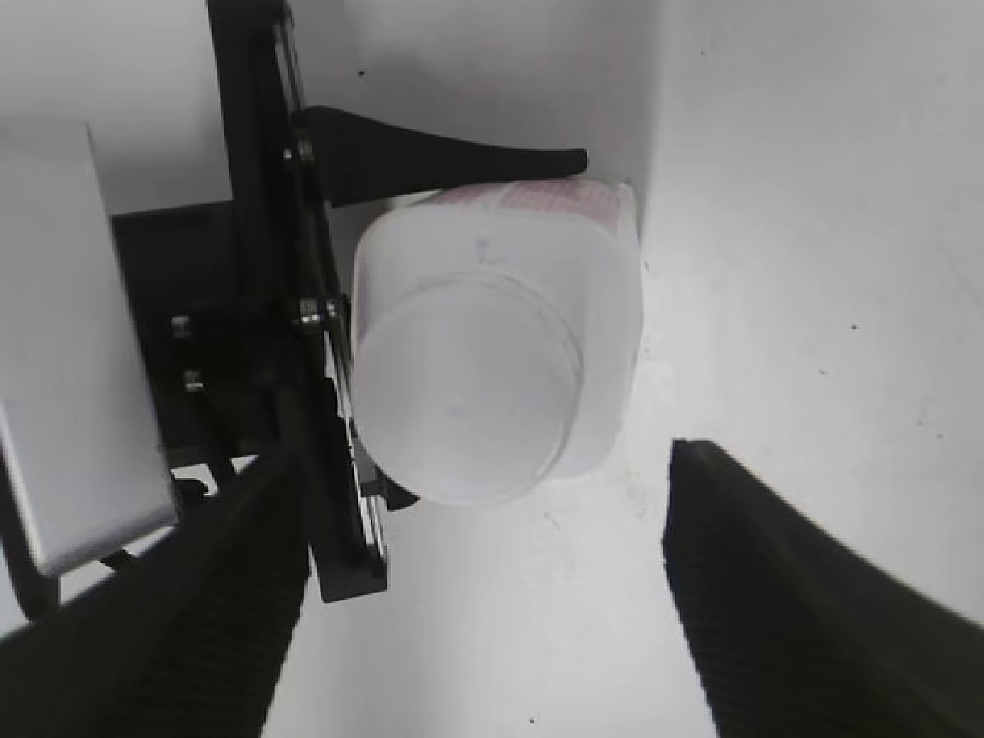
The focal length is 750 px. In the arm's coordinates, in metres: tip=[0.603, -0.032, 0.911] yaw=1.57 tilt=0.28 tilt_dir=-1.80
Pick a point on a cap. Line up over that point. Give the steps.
Cap: pixel (469, 385)
Spot straight below the gripper: (495, 482)
Offset right in the image ≈ -0.004 m
Offset up in the image ≈ 0.017 m
Image right, in the arm's axes = (cos(yaw), sin(yaw)) = (cos(1.57), sin(1.57)) = (0.001, 1.000)
Image up, in the arm's axes = (-sin(yaw), cos(yaw)) = (-1.000, 0.001)
Move = offset right · image right + offset up · image up = -0.004 · (0.001, 1.000) + 0.017 · (-1.000, 0.001) = (-0.017, -0.004) m
New position = tip + move = (0.603, -0.032) + (-0.017, -0.004) = (0.586, -0.036) m
Distance to move = √((-0.017)² + (-0.004)²) = 0.017 m
Lined up already (within 0.02 m)? 0.017 < 0.02, so yes
